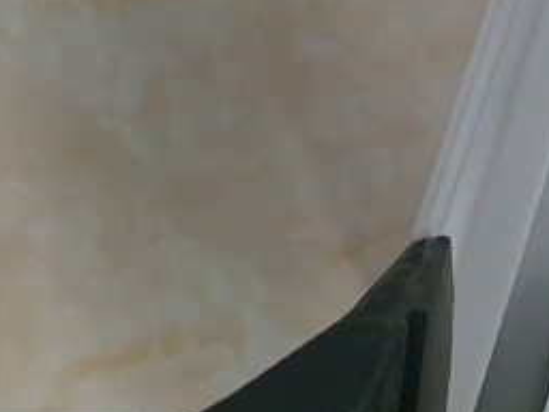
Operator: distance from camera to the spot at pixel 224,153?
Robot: 393 millimeters
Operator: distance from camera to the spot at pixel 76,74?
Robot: 397 millimeters
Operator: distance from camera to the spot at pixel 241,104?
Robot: 392 millimeters
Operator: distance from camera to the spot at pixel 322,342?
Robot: 103 millimeters
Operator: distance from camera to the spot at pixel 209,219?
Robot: 393 millimeters
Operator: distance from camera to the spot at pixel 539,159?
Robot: 135 millimeters
